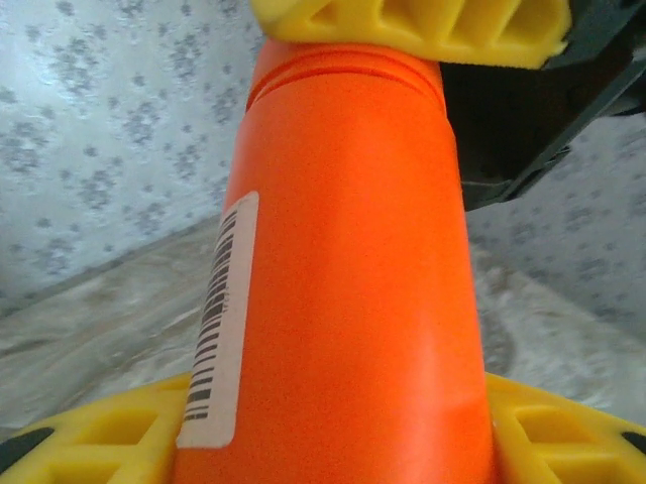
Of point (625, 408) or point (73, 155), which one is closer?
point (73, 155)

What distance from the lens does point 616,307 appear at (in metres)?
0.631

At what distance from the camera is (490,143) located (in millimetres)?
138

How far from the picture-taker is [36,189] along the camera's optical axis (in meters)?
0.376

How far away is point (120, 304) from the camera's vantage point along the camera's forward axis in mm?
437

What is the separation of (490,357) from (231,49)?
490 millimetres

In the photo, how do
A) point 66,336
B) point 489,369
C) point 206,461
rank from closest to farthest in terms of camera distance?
point 206,461, point 66,336, point 489,369

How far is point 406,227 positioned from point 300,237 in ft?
0.054

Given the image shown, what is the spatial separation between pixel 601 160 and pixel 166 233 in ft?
2.053

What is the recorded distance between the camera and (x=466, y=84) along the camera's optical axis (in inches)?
5.56

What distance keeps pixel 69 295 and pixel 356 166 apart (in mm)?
474

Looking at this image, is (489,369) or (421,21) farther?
(489,369)

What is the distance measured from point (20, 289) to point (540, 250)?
73.3cm

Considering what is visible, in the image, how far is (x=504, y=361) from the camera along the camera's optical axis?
486 mm

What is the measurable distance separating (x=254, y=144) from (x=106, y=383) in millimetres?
383

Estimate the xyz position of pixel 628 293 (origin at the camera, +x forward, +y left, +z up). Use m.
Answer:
(0.613, -0.470, -0.080)

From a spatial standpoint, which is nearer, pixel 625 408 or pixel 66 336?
pixel 66 336

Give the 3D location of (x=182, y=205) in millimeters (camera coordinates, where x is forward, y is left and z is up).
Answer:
(538, 198, 51)

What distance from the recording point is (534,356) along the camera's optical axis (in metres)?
0.502

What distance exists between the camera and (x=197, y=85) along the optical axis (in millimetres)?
461

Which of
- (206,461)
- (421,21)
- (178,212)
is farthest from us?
(178,212)

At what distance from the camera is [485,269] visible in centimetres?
62.8

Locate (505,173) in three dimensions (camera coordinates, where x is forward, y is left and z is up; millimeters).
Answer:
(134, -60, 23)
